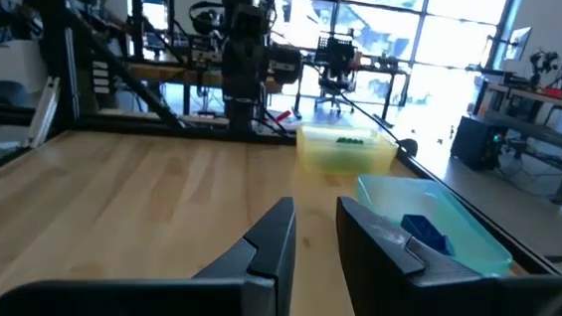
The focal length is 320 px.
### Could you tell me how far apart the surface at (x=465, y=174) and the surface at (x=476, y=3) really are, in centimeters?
219

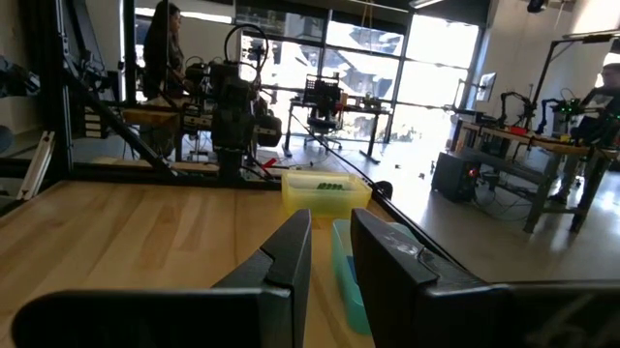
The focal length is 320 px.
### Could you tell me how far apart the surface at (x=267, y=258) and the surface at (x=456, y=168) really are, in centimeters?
382

